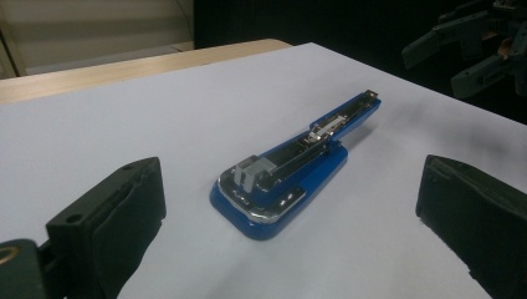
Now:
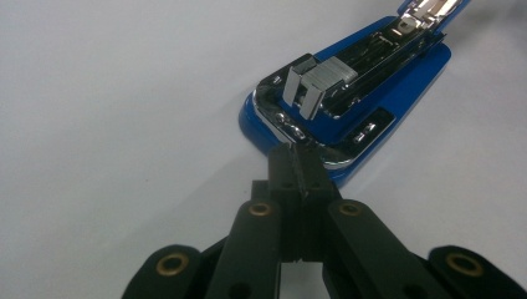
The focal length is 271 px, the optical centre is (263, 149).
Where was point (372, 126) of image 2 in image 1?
[290, 196]
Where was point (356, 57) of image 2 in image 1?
[281, 156]
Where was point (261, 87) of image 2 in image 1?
[223, 176]
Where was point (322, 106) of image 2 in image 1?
[258, 185]
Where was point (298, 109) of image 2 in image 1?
[243, 186]
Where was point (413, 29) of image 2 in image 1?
[316, 140]
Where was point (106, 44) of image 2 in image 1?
[123, 152]
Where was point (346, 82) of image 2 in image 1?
[268, 171]
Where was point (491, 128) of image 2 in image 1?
[375, 197]
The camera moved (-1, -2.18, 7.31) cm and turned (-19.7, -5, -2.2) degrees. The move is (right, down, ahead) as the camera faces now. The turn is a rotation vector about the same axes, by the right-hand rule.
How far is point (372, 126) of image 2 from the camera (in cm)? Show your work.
In image 1: (290, 196)
Lens distortion: small
Without the rotation = (290, 196) rotated by (19.7, 5, 2.2) degrees = (314, 103)
Disparity in x = 314 - 372 = -58 px
Pixels from centre = 314 - 263 = 51 px
Depth = (focal length × move right - pixels from centre × move ahead) / disparity = (271 × (-1) - 51 × 7.31) / (-58) = (-271 - 372.81) / (-58) = -643.81 / (-58) = 11.1 cm
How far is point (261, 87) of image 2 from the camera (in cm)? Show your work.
In image 1: (223, 176)
Lens distortion: small
Without the rotation = (223, 176) rotated by (19.7, 5, 2.2) degrees = (247, 80)
Disparity in x = 247 - 261 = -14 px
Pixels from centre = 247 - 263 = -16 px
Depth = (focal length × move right - pixels from centre × move ahead) / disparity = (271 × (-1) - (-16) × 7.31) / (-14) = (-271 - (-116.96)) / (-14) = -154.04 / (-14) = 11.0 cm
